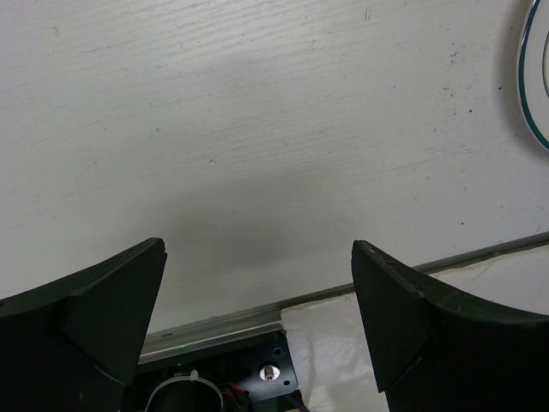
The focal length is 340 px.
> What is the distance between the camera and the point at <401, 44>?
22.5 cm
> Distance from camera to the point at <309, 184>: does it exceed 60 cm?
no
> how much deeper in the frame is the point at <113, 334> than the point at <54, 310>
2.8 cm
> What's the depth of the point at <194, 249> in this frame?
26.7 cm
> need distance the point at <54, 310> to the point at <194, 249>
19.3 cm
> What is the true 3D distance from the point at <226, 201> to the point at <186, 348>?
14.6 cm
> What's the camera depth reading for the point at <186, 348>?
30.2 cm
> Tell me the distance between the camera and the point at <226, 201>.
25.5 cm
